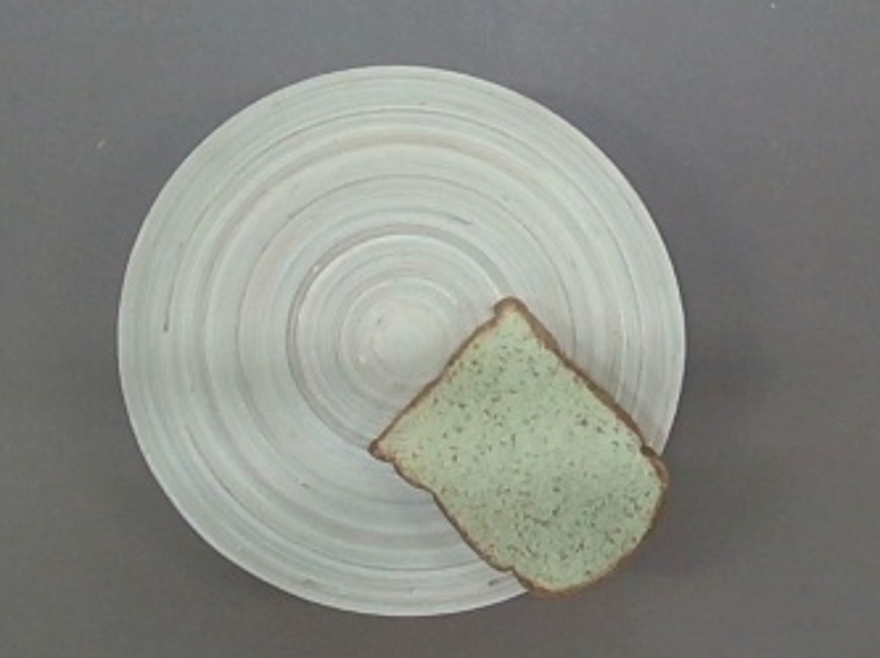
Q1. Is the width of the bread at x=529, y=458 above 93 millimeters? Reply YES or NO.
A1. YES

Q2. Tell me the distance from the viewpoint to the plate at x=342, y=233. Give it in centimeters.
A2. The plate at x=342, y=233 sits about 55.7 centimeters away.

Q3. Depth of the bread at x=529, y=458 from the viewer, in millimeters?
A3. Approximately 550 millimeters.

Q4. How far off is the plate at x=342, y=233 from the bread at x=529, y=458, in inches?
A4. About 6.2 inches, straight-line.

